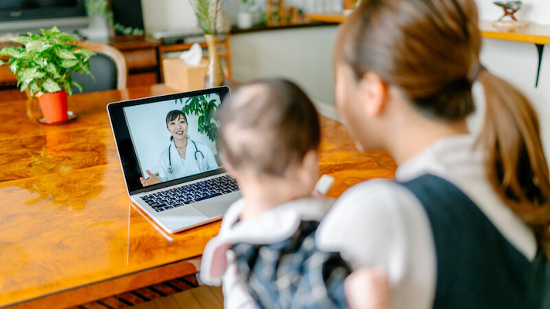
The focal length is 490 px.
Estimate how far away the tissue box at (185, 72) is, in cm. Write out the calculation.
Edge pixels: (162, 73), (206, 73)
Physical size ≈ 18.9 cm
Apparent size = 206 − 162 = 44 px
Distance from the camera = focal length × physical size ÷ apparent size = 490 × 18.9 ÷ 44 = 210.5 cm
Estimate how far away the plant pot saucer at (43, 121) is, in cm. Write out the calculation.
Edge pixels: (40, 123), (76, 114)
Physical size ≈ 14.0 cm
Apparent size = √((76 − 40)² + (123 − 114)²) = 37 px
Distance from the camera = focal length × physical size ÷ apparent size = 490 × 14.0 ÷ 37 = 185.4 cm
